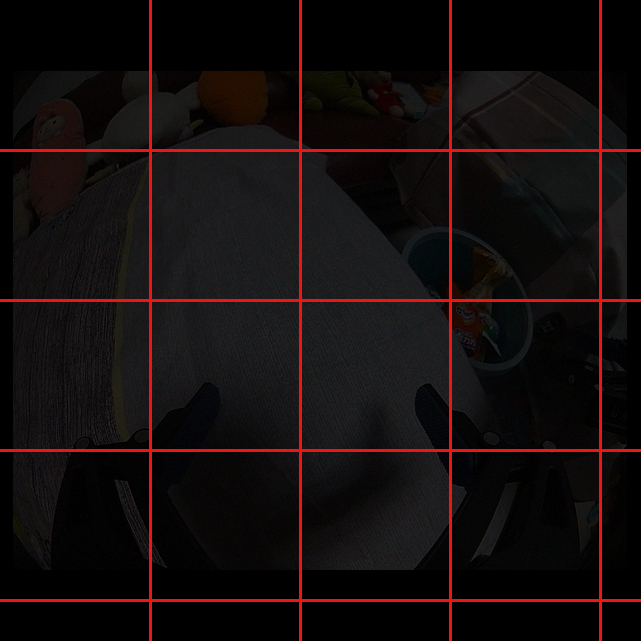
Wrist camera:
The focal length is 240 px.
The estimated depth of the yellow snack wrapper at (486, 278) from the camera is 0.285m.
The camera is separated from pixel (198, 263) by 0.188m.
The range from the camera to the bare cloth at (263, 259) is 0.195m.
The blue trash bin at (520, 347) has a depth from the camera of 0.247m.
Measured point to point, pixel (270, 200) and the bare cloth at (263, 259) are 0.087m apart.
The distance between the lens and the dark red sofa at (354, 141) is 0.515m.
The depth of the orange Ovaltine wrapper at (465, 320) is 0.232m.
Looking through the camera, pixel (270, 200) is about 0.234m away.
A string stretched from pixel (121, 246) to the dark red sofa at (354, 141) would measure 0.592m.
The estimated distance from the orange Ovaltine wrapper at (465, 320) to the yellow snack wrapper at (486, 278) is 0.112m.
